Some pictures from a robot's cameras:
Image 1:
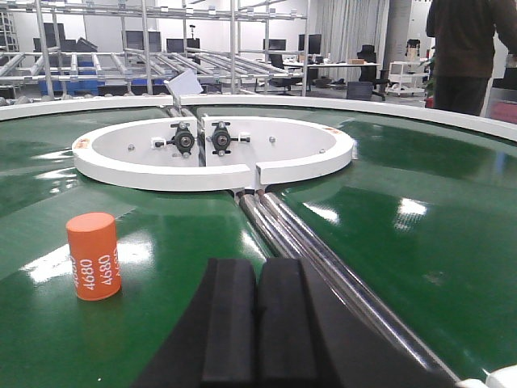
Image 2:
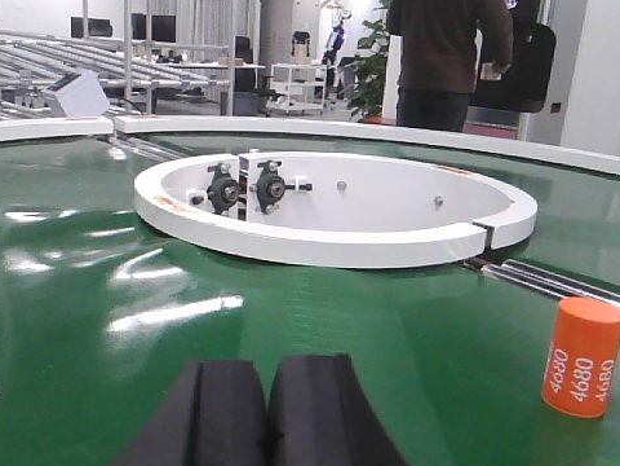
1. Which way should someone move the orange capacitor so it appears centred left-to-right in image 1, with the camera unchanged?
right
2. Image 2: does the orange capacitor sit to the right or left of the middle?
right
